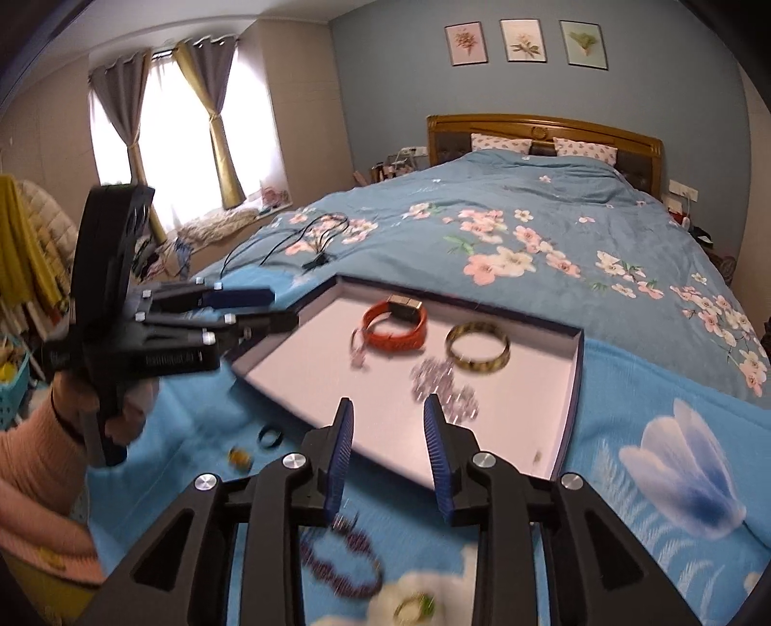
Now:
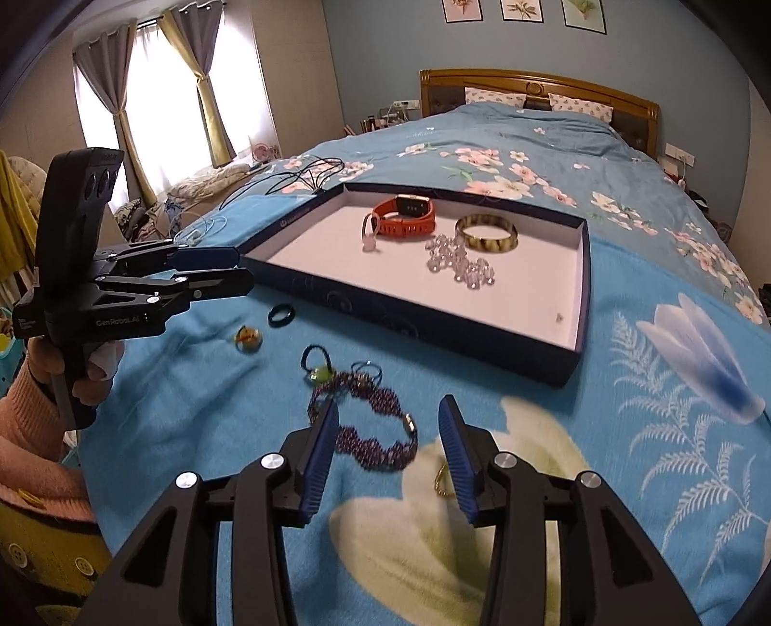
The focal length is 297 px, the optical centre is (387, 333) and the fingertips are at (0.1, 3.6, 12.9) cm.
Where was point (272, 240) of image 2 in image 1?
[257, 347]
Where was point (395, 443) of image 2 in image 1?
[364, 581]
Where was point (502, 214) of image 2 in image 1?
[496, 322]
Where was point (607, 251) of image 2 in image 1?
[603, 358]
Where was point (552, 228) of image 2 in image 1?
[547, 338]
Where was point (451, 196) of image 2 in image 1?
[445, 299]
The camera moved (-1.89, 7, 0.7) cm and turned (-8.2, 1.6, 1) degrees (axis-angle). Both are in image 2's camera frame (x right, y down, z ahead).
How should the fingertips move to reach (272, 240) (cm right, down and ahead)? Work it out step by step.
Match in image 1: (257, 347)
Lens distortion: too large to triangulate
Depth: about 29.3 cm
Right of the camera: about -12.4 cm
Down from the camera: about -10.1 cm
From the fingertips = (right, down, depth) - fingertips = (-12.4, -10.1, 29.3) - (0.1, 3.6, 12.9) = (-12.5, -13.7, 16.4) cm
Between the fingers? no
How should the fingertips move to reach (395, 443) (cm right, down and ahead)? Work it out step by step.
Match in image 1: (364, 581)
Lens distortion: too large to triangulate
Depth: about 14.3 cm
Right of the camera: about 0.4 cm
Down from the camera: about 5.5 cm
From the fingertips = (right, down, depth) - fingertips = (0.4, 5.5, 14.3) - (0.1, 3.6, 12.9) = (0.3, 1.9, 1.4) cm
Between the fingers? no
